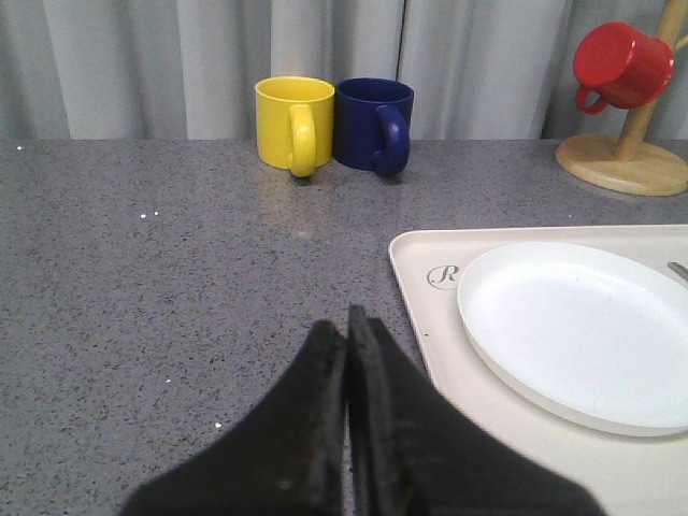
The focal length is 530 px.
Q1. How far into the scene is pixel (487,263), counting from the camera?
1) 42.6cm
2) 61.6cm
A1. 1) 42.6cm

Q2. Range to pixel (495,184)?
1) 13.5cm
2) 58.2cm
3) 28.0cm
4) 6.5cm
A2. 2) 58.2cm

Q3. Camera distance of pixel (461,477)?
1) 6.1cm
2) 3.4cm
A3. 1) 6.1cm

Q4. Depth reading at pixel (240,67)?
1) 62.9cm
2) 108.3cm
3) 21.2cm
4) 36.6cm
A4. 1) 62.9cm

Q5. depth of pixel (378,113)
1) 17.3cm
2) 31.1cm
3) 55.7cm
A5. 3) 55.7cm

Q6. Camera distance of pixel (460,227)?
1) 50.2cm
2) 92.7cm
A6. 1) 50.2cm

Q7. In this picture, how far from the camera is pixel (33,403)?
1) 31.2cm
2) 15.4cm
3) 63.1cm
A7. 1) 31.2cm

